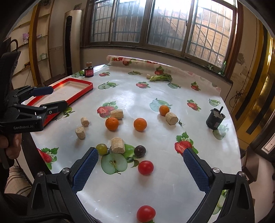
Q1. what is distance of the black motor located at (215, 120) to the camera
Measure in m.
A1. 0.314 m

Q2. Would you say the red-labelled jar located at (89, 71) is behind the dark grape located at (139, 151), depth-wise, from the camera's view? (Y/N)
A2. Y

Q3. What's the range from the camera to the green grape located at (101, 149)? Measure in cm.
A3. 21.2 cm

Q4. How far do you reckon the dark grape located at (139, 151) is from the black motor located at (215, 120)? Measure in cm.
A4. 29.5 cm

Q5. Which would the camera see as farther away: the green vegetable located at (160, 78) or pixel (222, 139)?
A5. The green vegetable located at (160, 78)

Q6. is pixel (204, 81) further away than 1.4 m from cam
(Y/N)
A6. N

